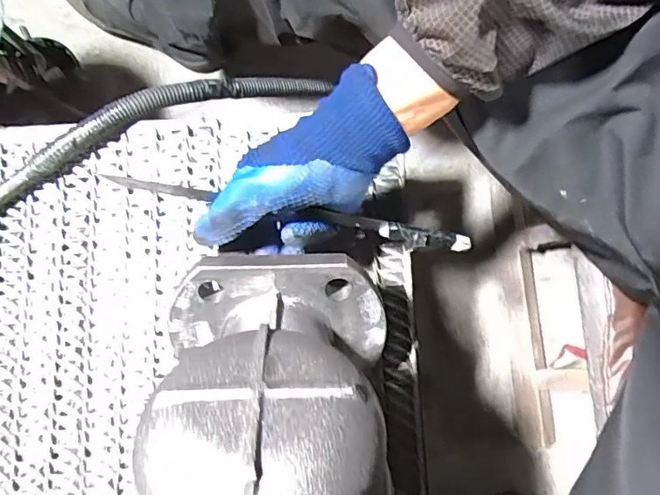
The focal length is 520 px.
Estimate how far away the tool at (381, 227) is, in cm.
37.0
